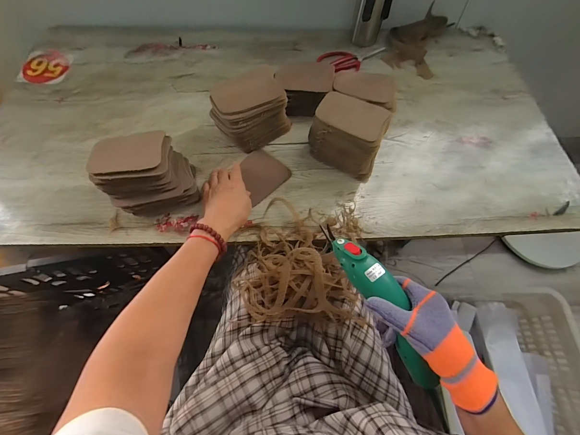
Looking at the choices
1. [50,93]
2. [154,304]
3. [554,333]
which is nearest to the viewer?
[154,304]

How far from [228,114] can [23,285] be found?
569 mm

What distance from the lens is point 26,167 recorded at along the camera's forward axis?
20.37 inches

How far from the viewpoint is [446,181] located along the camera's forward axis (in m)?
0.539

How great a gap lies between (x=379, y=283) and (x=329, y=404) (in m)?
0.162

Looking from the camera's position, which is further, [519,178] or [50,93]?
[50,93]

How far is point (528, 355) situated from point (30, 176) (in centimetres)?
119.8

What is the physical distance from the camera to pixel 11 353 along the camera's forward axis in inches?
23.40

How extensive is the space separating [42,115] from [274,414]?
72.4 cm

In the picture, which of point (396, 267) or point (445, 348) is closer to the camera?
point (445, 348)

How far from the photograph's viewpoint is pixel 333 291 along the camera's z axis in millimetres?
438

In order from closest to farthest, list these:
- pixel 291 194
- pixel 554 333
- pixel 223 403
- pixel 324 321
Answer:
pixel 223 403, pixel 324 321, pixel 291 194, pixel 554 333

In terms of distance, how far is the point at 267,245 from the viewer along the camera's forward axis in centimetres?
46.6

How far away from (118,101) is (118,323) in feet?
1.736

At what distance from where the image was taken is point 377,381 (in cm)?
40.7

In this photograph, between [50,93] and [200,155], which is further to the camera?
[50,93]

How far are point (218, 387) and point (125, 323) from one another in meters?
0.163

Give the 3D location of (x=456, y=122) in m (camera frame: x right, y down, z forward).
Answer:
(0.377, -0.214, 0.617)

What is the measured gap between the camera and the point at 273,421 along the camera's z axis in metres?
0.323

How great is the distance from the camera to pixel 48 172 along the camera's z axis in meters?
0.521

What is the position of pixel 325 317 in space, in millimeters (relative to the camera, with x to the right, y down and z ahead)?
(58, 161, 439)

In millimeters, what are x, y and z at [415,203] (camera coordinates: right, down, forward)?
(239, -27, 520)

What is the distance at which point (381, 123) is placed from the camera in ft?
1.535
